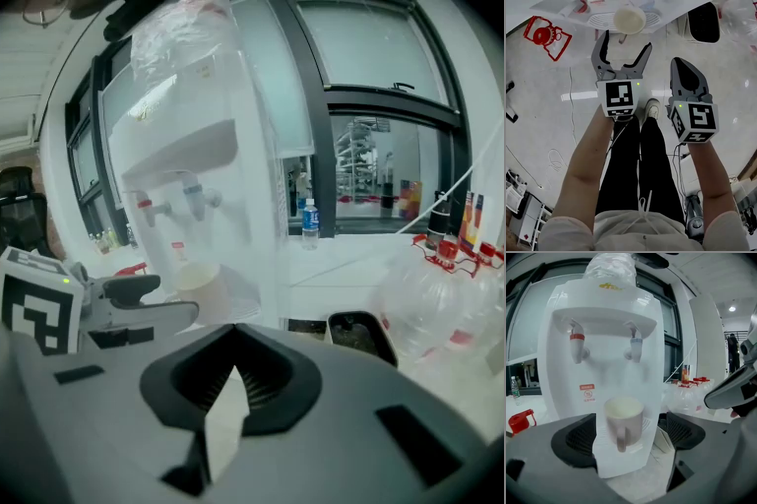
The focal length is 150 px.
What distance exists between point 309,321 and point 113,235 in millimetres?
1709

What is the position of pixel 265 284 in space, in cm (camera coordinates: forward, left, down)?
(22.2, -2.0, 5.0)

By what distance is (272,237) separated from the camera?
18.8 centimetres

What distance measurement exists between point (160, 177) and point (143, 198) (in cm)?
5.0

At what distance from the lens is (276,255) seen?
205 mm

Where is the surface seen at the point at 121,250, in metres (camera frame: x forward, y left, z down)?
(1.019, 1.136, -0.013)

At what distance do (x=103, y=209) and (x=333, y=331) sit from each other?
7.627 feet

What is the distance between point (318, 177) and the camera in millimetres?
635

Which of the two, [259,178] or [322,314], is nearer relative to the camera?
[259,178]

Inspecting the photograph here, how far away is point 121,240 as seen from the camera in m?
1.119

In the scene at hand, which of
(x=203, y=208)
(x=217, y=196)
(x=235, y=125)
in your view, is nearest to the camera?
(x=235, y=125)

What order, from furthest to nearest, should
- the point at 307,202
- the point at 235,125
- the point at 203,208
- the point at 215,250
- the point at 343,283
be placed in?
the point at 307,202, the point at 343,283, the point at 215,250, the point at 203,208, the point at 235,125

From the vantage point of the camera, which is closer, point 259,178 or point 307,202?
point 259,178

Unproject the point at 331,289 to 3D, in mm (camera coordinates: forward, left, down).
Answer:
(506, -287, 135)

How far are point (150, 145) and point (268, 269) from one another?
25.8cm

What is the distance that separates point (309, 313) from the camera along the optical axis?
516mm

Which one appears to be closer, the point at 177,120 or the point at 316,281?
the point at 177,120

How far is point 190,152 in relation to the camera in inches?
7.14

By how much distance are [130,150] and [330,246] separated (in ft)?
2.464

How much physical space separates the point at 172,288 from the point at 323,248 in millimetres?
617

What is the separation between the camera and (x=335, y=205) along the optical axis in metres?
0.647

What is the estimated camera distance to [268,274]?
0.212 metres

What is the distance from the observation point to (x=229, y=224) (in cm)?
22.5
